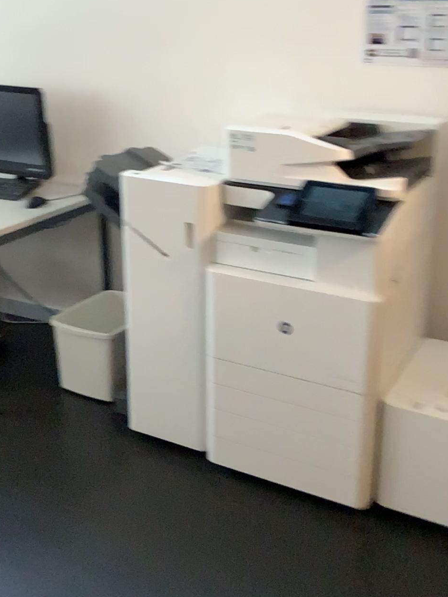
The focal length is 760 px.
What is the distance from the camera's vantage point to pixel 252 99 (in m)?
2.95

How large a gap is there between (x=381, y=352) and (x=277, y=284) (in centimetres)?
36

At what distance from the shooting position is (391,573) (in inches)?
87.6

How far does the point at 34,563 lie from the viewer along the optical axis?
7.45ft

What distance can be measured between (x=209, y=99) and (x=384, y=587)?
1.91m

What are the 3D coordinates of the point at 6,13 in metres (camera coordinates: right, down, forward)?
(-0.99, -1.30, 3.40)

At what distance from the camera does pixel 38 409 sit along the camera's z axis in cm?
307

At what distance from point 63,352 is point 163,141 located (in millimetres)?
1041

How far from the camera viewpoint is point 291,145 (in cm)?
230

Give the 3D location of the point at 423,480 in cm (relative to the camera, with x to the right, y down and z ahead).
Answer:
(60, 55, 231)

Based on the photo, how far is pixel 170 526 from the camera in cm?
242

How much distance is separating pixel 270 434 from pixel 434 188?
95cm

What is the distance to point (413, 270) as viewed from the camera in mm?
2217

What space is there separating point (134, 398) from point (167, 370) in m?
0.26

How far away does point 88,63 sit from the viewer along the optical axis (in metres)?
3.27

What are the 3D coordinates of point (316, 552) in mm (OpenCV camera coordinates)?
(279, 758, 2310)

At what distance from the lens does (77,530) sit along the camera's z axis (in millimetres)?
2396

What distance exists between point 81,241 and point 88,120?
1.93ft
